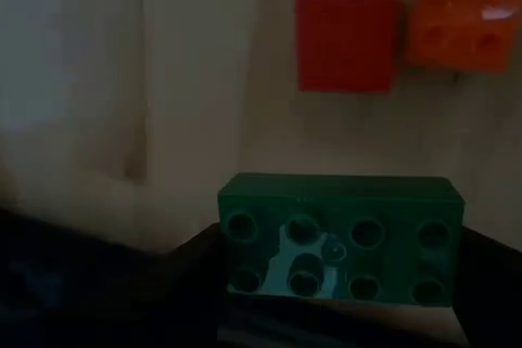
**What's the overall length of the green two-by-four brick seen at (343, 239)? In centimetres, please. Number only.**
5.9

**distance from the orange block seen at (465, 22) to the green two-by-four brick seen at (343, 239)? In centimetres, please. Number only.**
7.6

**Check whether the width of the green two-by-four brick seen at (343, 239) is under 7.7 centimeters. Yes or no?**
Yes

**Which of the red block seen at (348, 40) and the green two-by-four brick seen at (343, 239) is at the greater distance from the camera?**
red block

